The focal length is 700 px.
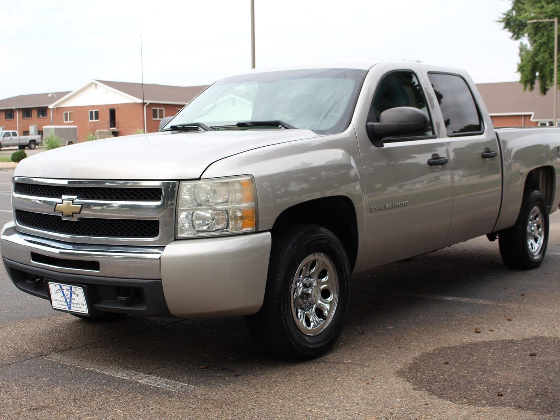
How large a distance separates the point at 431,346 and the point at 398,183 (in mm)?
1194

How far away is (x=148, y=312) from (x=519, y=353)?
2.42 metres

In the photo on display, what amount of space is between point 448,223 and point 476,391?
2.07m

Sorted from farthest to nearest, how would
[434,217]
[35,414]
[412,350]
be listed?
[434,217] > [412,350] > [35,414]

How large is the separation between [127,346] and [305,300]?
4.34ft

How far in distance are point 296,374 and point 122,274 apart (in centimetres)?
120

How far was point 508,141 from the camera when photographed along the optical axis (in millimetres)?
6613

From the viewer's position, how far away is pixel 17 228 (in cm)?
473

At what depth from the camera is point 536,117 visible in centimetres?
6544

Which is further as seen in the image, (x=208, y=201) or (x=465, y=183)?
(x=465, y=183)

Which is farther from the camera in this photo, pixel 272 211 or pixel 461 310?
pixel 461 310

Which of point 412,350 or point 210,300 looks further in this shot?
point 412,350

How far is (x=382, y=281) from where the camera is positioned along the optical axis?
6.99 metres

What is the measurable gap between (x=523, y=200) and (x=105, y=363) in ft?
15.0

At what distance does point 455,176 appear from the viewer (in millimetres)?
5739

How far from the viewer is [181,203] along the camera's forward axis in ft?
12.8

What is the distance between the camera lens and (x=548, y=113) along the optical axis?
64926 millimetres

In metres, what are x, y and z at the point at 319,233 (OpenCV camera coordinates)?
(0.25, 0.15, 4.43)

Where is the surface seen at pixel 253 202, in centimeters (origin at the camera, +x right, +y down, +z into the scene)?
(-15, -4, 398)

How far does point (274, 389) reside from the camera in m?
3.97

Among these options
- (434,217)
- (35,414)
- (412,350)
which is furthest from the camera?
(434,217)

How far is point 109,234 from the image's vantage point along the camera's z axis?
408cm

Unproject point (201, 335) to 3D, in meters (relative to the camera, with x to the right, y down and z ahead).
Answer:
(-0.57, 0.91, 5.09)
